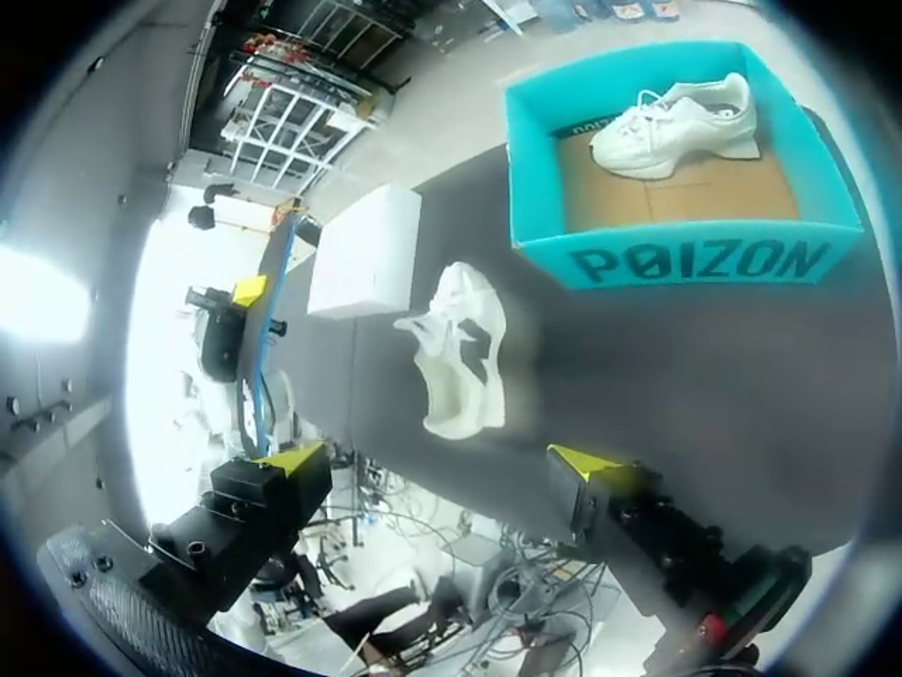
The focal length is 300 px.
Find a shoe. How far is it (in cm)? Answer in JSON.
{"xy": [461, 330], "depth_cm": 43.5}
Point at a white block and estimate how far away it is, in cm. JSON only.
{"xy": [368, 246], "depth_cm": 61.5}
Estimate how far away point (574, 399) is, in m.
0.373
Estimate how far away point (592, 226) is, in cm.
36.4
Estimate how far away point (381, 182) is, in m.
2.508
